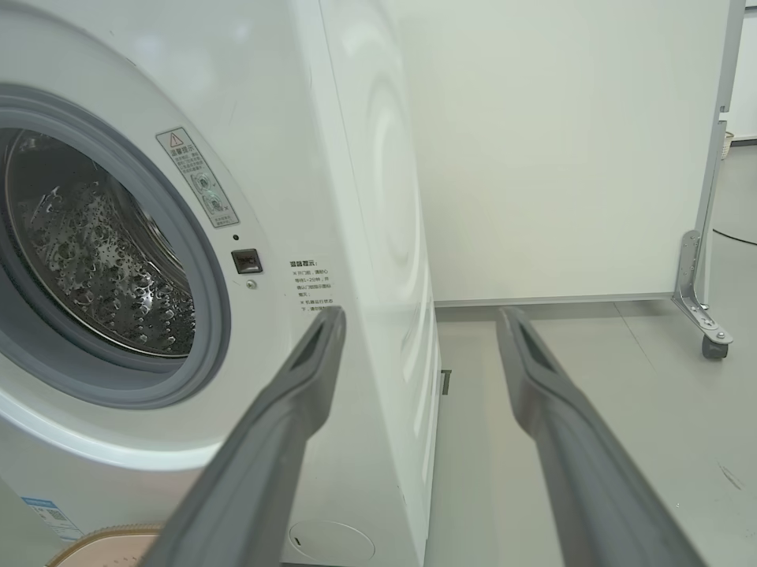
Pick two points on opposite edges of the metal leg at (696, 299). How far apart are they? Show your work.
True span ≈ 26.3 cm
Edge pixels: (681, 250), (714, 357)
Span in the image = √((714 − 681)² + (357 − 250)²) = 112 px
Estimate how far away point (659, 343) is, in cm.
90.9
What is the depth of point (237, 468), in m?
0.065
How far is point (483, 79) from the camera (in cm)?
78.8
